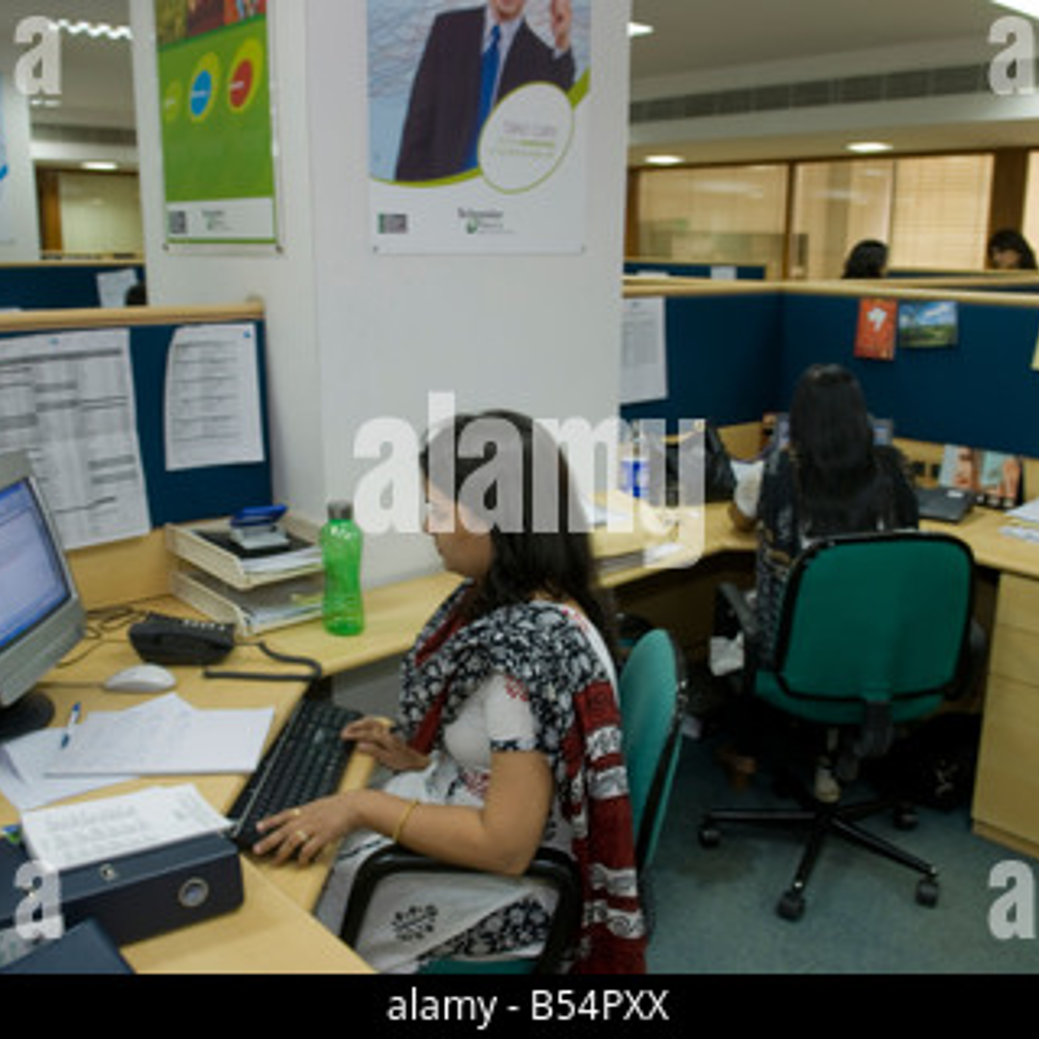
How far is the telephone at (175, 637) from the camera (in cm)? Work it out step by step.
Edges: (127, 631), (235, 647)
Real size parallel to the image plane: about 18.8 cm
Apparent size = sqrt((235 - 127)^2 + (647 - 631)^2) = 109 px
Focal length: about 1100 px
Depth = focal length * real size / apparent size = 1100 * 18.8 / 109 = 189.7 cm
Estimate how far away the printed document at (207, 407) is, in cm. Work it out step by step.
Edges: (214, 324), (214, 466)
Real size parallel to the image plane: about 29.1 cm
Apparent size = 466 - 324 = 142 px
Depth = focal length * real size / apparent size = 1100 * 29.1 / 142 = 225.4 cm
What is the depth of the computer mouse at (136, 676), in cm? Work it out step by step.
Edges: (106, 681), (176, 680)
Real size parallel to the image plane: about 11.6 cm
Apparent size = sqrt((176 - 106)^2 + (681 - 680)^2) = 70 px
Depth = focal length * real size / apparent size = 1100 * 11.6 / 70 = 182.3 cm
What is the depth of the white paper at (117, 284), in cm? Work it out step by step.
Edges: (94, 277), (140, 277)
Real size parallel to the image plane: about 20.9 cm
Apparent size = 140 - 94 = 46 px
Depth = focal length * real size / apparent size = 1100 * 20.9 / 46 = 499.8 cm
